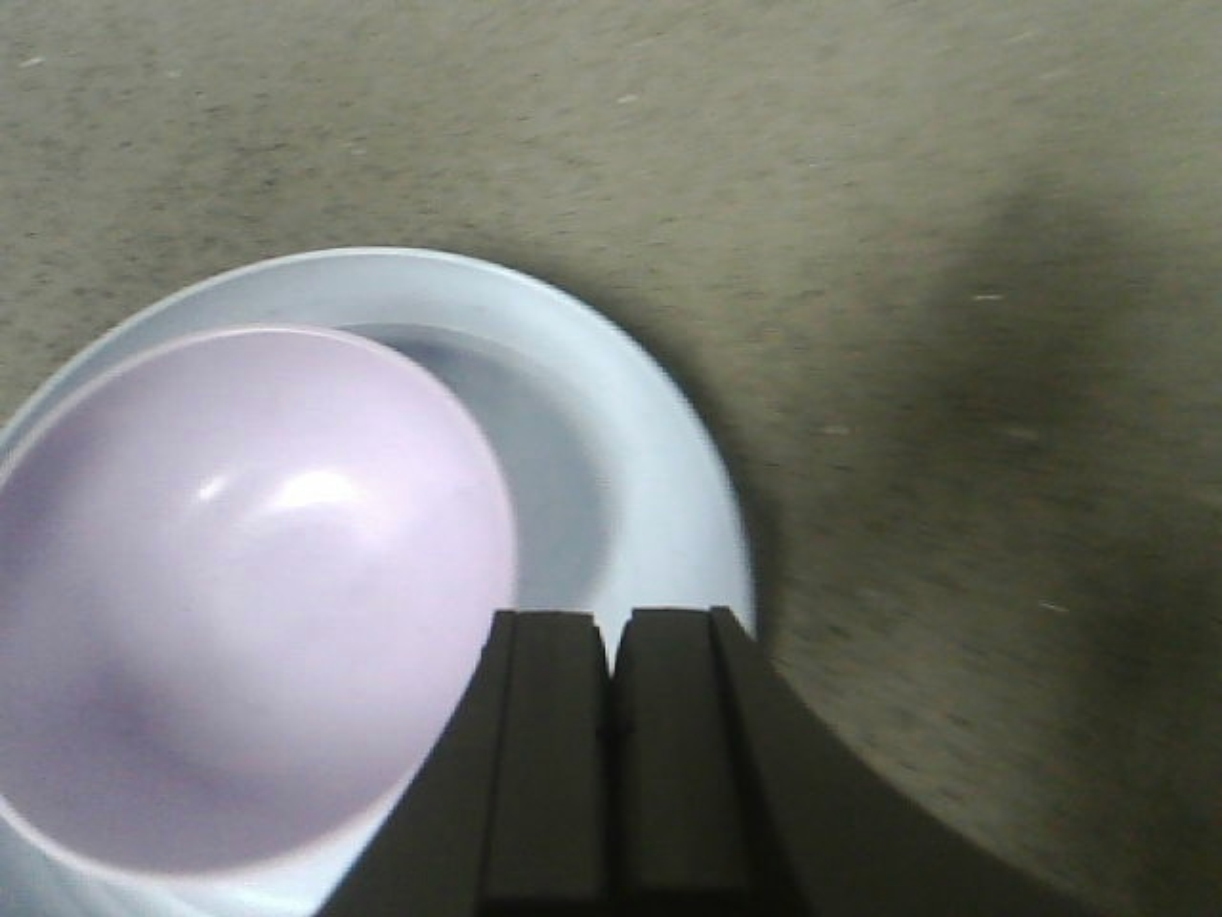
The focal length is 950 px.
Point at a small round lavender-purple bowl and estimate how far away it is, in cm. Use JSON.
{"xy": [260, 568], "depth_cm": 26.6}
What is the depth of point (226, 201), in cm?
33.3
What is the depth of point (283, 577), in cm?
26.5
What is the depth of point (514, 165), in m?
0.338
